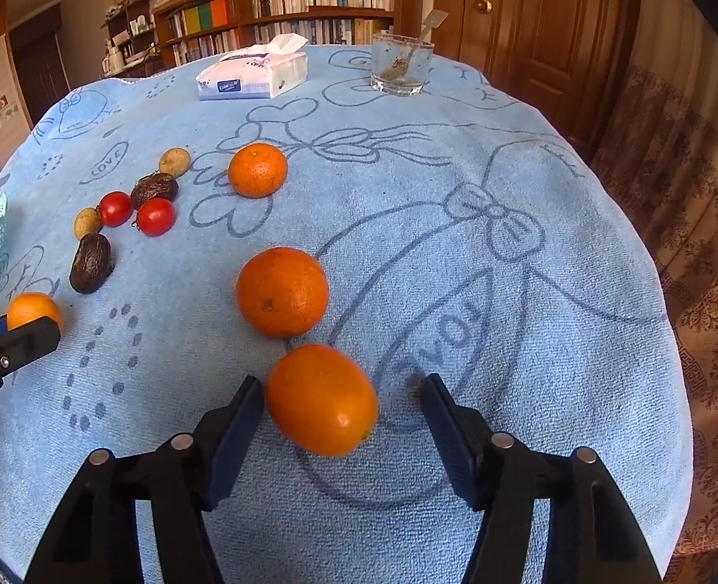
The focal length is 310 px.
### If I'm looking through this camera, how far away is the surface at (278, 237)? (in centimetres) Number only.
17.1

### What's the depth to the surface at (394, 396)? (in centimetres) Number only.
12.0

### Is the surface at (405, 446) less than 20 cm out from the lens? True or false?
True.

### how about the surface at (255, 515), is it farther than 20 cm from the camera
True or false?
False.

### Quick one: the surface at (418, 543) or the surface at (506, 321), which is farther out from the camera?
surface at (506, 321)

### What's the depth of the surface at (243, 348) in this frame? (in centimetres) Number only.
13.0

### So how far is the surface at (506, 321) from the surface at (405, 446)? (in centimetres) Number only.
7.6

